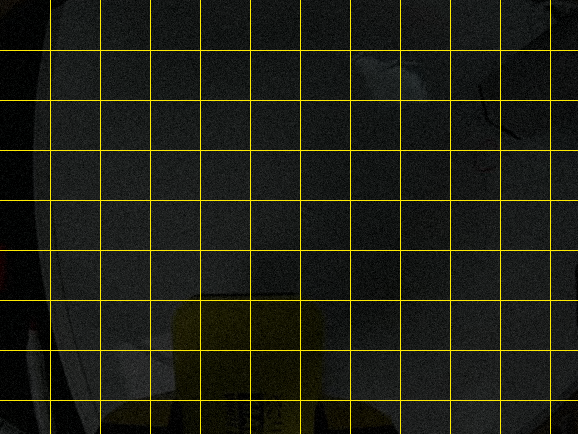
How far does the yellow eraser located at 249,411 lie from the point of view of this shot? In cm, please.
8.2 cm.
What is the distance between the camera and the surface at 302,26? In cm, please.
22.6 cm.
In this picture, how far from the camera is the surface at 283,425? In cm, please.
8.2 cm.
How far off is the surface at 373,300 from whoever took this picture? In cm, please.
18.7 cm.
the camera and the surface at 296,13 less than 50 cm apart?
Yes.
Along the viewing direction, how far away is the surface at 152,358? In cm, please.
16.3 cm.
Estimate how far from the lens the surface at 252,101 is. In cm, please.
20.5 cm.
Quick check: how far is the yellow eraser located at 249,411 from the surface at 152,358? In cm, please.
11.3 cm.
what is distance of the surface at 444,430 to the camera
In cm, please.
17.4 cm.
